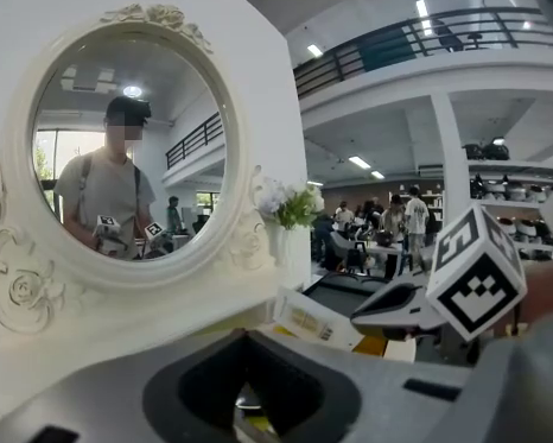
**Question:** Work out how much farther pixel (299,124) lies from the camera than pixel (341,312) does. Report lengths in inches. Leave out the unit.
**Answer:** 18.9

**Question:** From the camera, how far is pixel (345,359) in inches? Leave out the unit.
**Answer:** 2.6

**Question:** Report the point-to-point distance between pixel (145,308) and pixel (341,312). Report lengths in inches. Leave out the unit.
**Answer:** 15.9

**Question:** Am I right that pixel (291,195) is closer to the camera than pixel (145,308), or not? Write 1 for yes and 0 for no.
**Answer:** 0

**Question:** the camera and pixel (373,118) more than 60 in apart? Write 1 for yes and 0 for no.
**Answer:** 1

**Question:** What's the camera's distance to pixel (350,134) in inches? Leave out the unit.
**Answer:** 131.8

